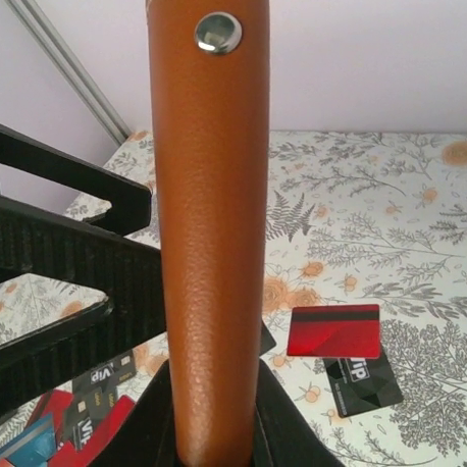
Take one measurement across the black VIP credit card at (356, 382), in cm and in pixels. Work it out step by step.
Real size ≈ 5.3 cm
Opposite edges: (332, 389), (393, 372)
Size in the image = √((393 − 332)² + (389 − 372)²) = 63 px
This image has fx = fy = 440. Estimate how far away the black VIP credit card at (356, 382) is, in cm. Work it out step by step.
Distance from the camera = focal length × real size ÷ size in the image = 440 × 5.3 ÷ 63 = 37.0 cm
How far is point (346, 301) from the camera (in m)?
0.428
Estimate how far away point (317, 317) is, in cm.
43.0
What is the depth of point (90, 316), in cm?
8.7
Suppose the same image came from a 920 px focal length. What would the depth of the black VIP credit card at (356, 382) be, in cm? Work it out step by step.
Distance from the camera = focal length × real size ÷ size in the image = 920 × 5.3 ÷ 63 = 77.4 cm
